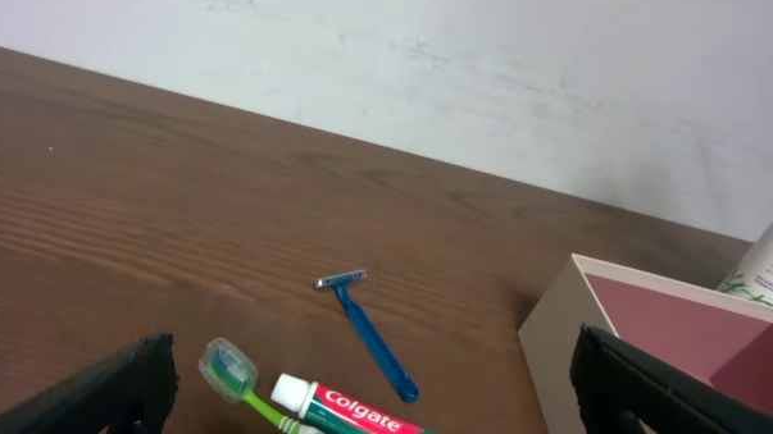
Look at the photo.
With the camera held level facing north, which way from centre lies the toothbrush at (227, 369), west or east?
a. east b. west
b. west
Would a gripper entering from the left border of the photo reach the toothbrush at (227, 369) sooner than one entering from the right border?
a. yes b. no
a. yes
